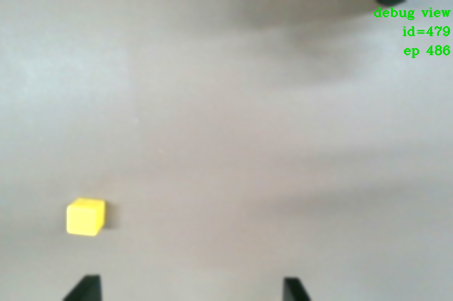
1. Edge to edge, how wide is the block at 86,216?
63 mm.
